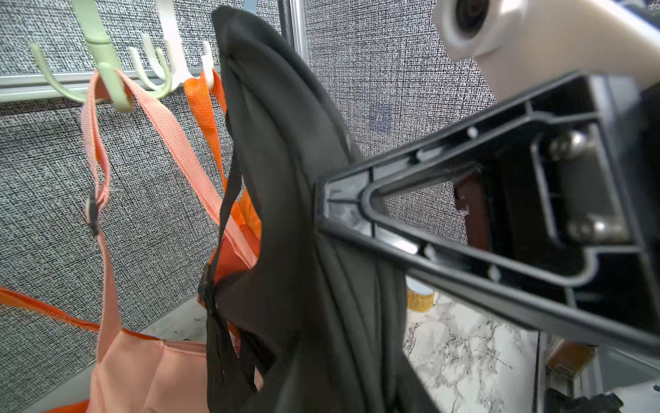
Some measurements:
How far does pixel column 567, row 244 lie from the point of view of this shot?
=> 5.5 cm
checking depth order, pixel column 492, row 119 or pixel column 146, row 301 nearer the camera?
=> Pixel column 492, row 119
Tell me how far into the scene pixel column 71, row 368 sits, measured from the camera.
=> 45.3 cm
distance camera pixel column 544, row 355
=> 44.1 cm
